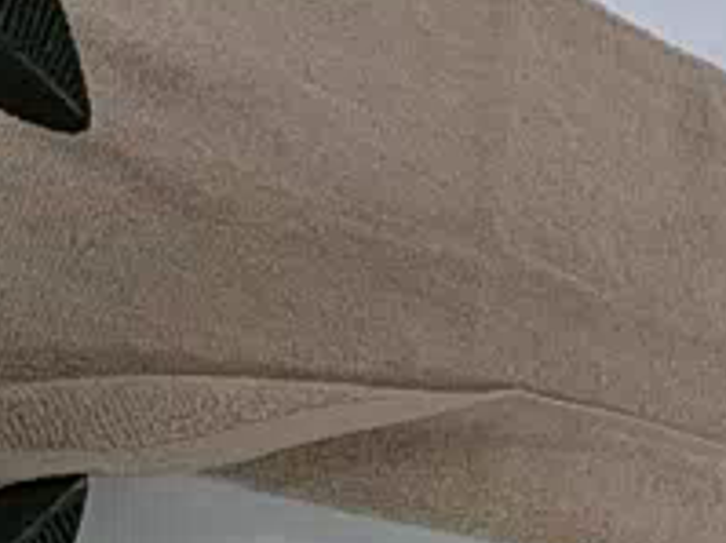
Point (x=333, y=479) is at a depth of 0.243 m.
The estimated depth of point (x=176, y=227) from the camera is 0.240 m.
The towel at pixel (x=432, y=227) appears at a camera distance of 0.279 m.
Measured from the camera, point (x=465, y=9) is 0.353 m away.
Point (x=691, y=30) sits 0.424 m from the camera.
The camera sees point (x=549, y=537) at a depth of 0.273 m.
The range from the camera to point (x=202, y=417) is 0.219 m.
